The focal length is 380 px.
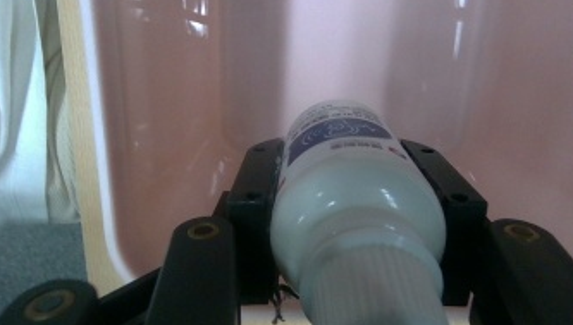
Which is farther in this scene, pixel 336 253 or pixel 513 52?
pixel 513 52

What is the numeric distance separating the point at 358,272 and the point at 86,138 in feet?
0.697

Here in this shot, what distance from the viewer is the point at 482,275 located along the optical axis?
0.234ft

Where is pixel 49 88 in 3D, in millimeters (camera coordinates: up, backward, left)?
(48, -246, 153)

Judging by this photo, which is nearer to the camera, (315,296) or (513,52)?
(315,296)

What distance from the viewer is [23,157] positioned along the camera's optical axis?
10.20 inches

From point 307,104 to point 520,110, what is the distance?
0.112 meters

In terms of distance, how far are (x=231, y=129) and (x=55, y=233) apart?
94.0 centimetres

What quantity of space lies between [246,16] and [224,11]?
12 mm

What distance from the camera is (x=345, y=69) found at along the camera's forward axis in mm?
206

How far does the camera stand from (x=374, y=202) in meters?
0.067

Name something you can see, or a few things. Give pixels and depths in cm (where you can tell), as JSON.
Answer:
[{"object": "blue label", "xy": [338, 133]}, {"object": "white bottle", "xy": [351, 207], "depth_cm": 6.7}]

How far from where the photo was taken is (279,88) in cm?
21.1

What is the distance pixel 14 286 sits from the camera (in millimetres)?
1019

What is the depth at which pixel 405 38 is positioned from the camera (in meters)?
0.200

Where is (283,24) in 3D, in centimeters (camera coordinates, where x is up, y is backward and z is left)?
(7.4, -19.9, 0.2)

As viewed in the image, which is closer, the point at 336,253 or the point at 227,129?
the point at 336,253

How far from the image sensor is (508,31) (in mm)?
191
